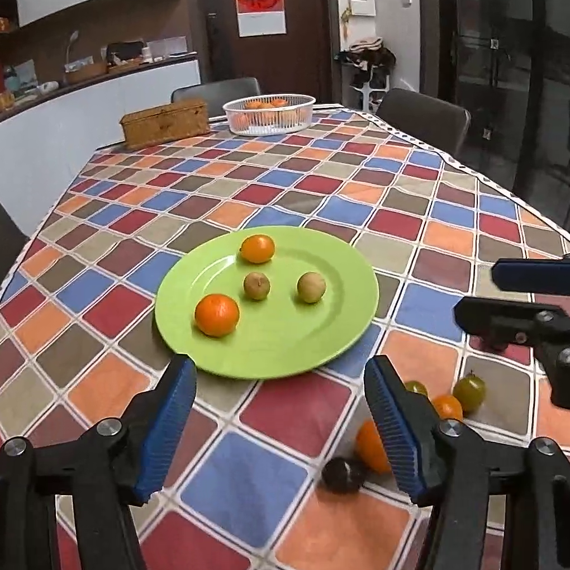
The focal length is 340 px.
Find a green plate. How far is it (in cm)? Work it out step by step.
Location: (282, 336)
Opposite edges: (155, 318), (377, 287)
Apparent size = √((377 - 155)² + (318 - 287)²) = 224 px
Real size ≈ 21.4 cm
Depth = focal length × real size / apparent size = 340 × 21.4 / 224 = 32.5 cm
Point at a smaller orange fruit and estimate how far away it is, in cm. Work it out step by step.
Location: (217, 313)
Opposite edges: (196, 305), (236, 325)
Apparent size = √((236 - 196)² + (325 - 305)²) = 45 px
Real size ≈ 3.8 cm
Depth = focal length × real size / apparent size = 340 × 3.8 / 45 = 28.7 cm
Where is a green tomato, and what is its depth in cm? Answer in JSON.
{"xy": [468, 389], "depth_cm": 22.0}
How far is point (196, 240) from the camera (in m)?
0.448
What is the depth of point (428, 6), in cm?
135.7
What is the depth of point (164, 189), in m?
0.609
